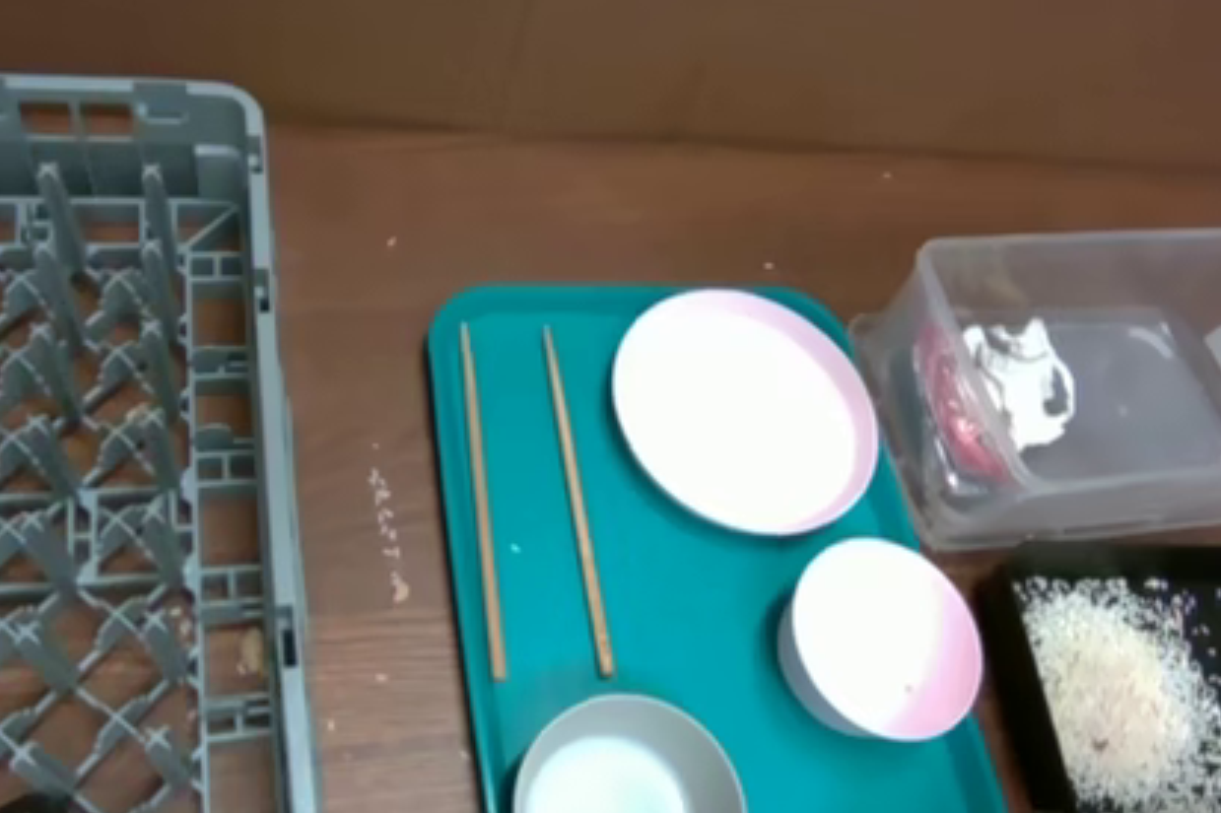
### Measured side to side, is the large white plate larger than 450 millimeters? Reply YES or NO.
NO

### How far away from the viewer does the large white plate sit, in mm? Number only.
652

